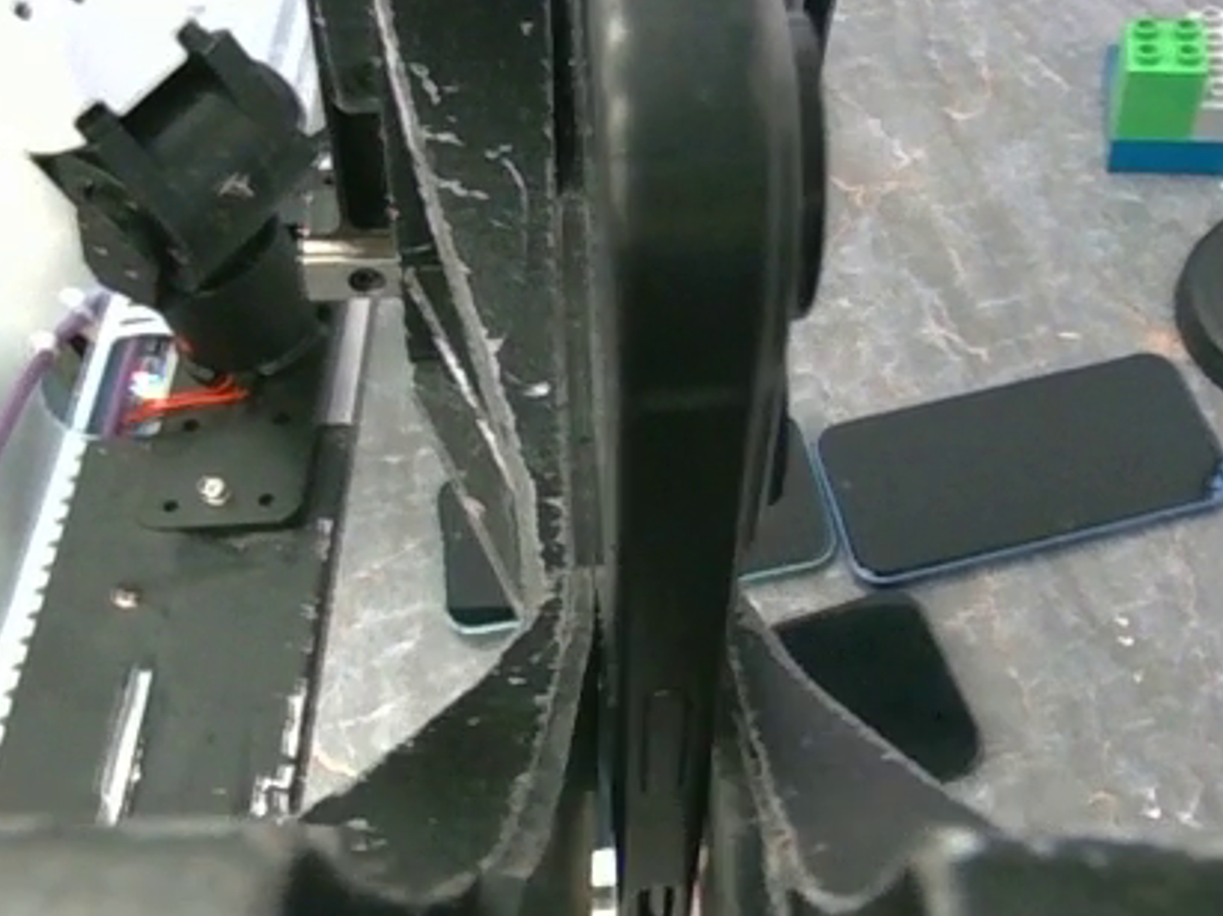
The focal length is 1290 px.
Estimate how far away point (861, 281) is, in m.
0.554
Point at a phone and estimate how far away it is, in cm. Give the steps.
Location: (1063, 459)
Edges: (838, 510), (1206, 425)
Span in the image = √((1206 − 838)² + (510 − 425)²) = 378 px
True span ≈ 14.3 cm
Distance = focal length × true span ÷ span in the image = 1290 × 14.3 ÷ 378 = 48.8 cm
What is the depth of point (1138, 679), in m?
0.439
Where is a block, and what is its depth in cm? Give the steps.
Location: (1161, 81)
Edges: (1157, 19), (1157, 138)
Span in the image = 138 − 19 = 119 px
True span ≈ 4.9 cm
Distance = focal length × true span ÷ span in the image = 1290 × 4.9 ÷ 119 = 53.1 cm
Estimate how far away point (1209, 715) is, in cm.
42.8
